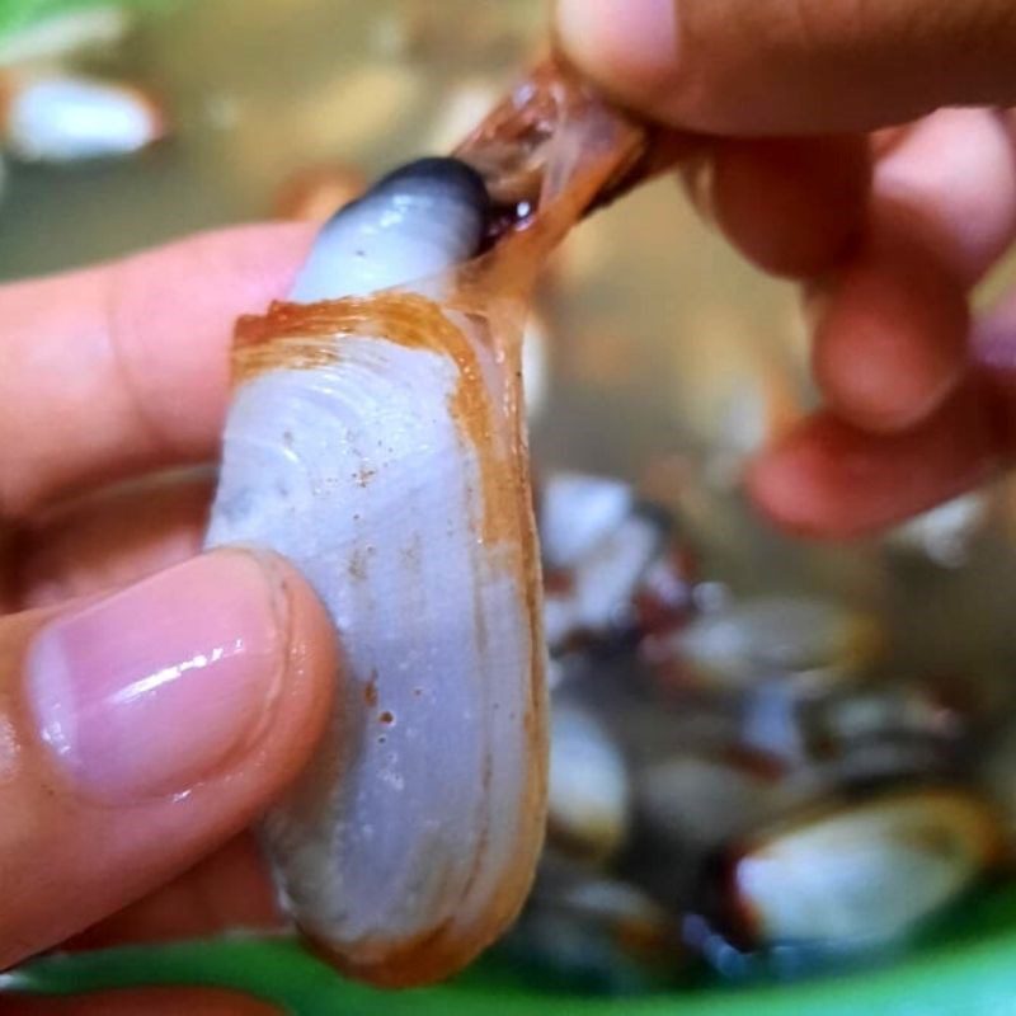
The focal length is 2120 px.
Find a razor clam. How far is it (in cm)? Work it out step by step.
Position in the image: (417, 532)
Edges: (385, 983), (499, 107)
Size in the image = √((499 − 385)² + (983 − 107)²) = 883 px
Physical size ≈ 5.4 cm
Distance from the camera = focal length × physical size / size in the image = 2120 × 5.4 / 883 = 13.0 cm
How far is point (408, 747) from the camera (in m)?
0.129
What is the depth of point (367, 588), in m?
0.127
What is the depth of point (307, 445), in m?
0.127
